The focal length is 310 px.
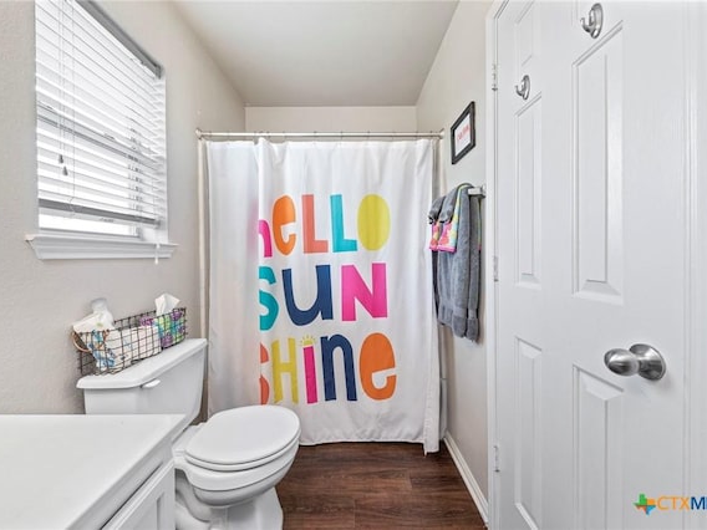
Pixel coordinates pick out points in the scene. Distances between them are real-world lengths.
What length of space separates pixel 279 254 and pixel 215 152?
26.4 inches

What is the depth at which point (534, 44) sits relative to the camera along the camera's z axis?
91 centimetres

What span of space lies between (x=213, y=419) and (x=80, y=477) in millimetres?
837

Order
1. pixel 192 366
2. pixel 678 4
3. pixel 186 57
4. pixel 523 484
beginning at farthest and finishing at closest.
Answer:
1. pixel 186 57
2. pixel 192 366
3. pixel 523 484
4. pixel 678 4

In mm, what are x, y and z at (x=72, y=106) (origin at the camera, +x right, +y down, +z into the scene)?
(-894, -504, 958)

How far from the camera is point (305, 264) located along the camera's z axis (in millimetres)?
1735

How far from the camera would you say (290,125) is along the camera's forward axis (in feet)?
8.55

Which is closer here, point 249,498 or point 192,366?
point 249,498

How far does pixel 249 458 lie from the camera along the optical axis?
1.01 metres

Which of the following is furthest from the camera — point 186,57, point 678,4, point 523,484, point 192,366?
point 186,57

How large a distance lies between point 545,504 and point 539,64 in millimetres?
1216

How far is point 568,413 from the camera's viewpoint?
792 mm

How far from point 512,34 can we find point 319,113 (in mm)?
1855

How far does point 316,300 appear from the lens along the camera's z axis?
175 centimetres

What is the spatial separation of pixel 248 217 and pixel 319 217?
40 centimetres

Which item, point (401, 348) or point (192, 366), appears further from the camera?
point (401, 348)

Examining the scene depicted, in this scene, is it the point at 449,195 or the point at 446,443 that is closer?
the point at 449,195

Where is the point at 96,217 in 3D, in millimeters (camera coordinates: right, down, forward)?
(-909, -169, 1066)

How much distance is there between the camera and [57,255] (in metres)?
0.87

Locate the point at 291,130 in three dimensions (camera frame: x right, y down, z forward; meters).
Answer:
(-0.53, -1.14, 2.61)

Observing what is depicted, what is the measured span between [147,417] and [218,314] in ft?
3.75

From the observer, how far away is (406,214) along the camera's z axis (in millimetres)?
1785

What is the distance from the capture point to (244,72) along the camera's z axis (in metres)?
2.08
